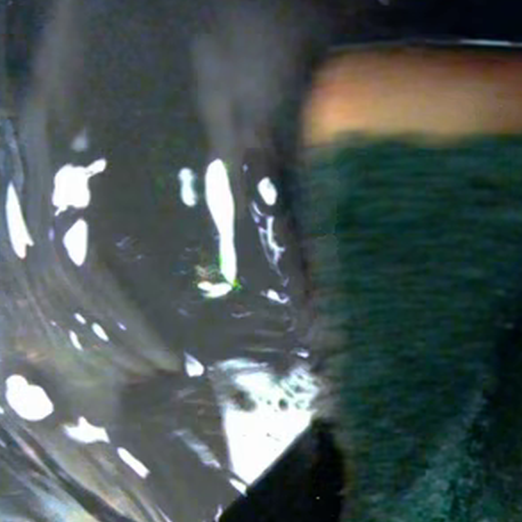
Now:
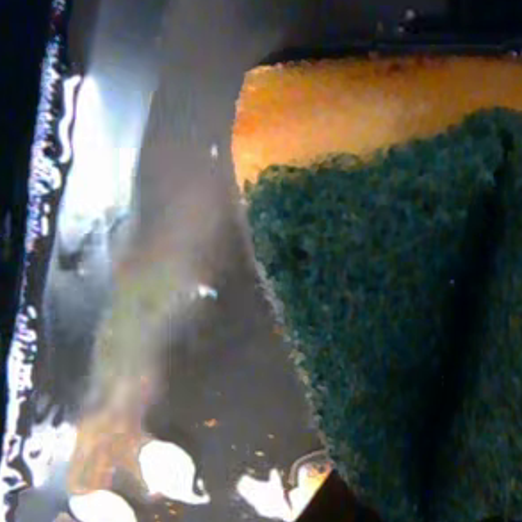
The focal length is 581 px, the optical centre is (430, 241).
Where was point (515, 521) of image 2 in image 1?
on the gripper
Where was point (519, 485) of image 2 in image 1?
on the gripper
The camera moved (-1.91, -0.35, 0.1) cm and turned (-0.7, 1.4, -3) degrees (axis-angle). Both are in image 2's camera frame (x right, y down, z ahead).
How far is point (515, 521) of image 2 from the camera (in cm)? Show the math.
In image 1: it moves with the camera, so can't triangulate
Depth by eye ≈ 6.2 cm
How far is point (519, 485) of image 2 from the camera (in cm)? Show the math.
In image 1: it moves with the camera, so can't triangulate
Depth by eye ≈ 6.6 cm
